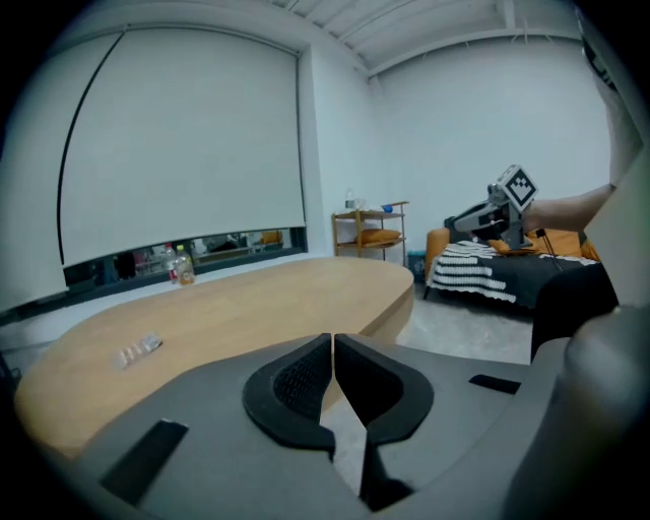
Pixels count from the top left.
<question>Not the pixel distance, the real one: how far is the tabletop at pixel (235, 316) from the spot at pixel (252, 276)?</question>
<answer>26.3 centimeters.</answer>
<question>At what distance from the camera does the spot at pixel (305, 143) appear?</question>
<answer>107.3 centimeters.</answer>
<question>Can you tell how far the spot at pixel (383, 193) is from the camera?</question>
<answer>162.7 centimeters.</answer>
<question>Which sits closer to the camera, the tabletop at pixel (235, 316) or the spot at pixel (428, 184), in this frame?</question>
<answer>The tabletop at pixel (235, 316).</answer>
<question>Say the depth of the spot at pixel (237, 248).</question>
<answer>101.1 centimeters.</answer>
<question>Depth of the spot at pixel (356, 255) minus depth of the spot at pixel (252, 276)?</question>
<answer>88.9 centimeters.</answer>
